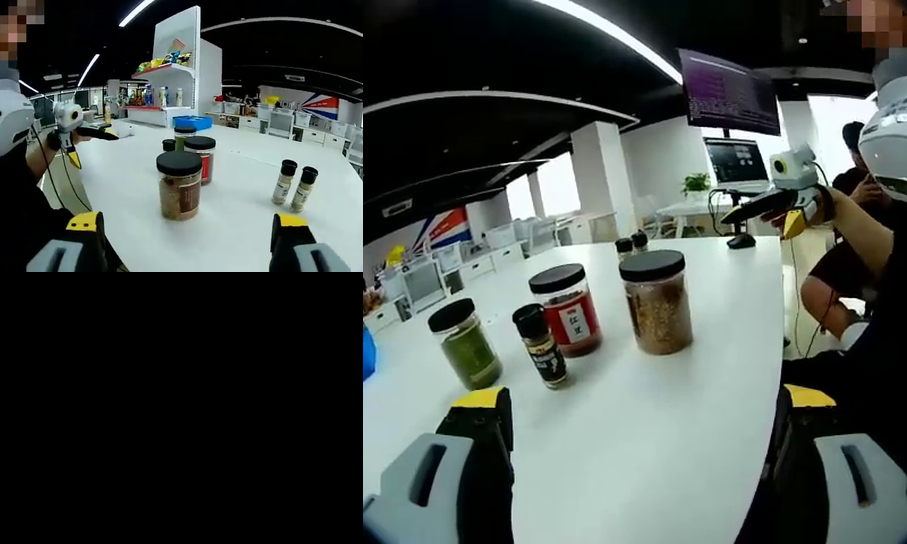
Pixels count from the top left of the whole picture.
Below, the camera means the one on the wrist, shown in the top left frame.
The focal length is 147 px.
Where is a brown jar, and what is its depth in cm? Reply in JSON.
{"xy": [180, 185], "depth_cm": 24.1}
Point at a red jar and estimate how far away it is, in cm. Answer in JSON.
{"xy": [206, 168], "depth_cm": 37.6}
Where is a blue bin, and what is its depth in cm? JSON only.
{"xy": [192, 122], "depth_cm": 105.0}
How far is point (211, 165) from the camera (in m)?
0.39
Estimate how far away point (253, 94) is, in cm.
604.3
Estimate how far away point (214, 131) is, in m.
1.09
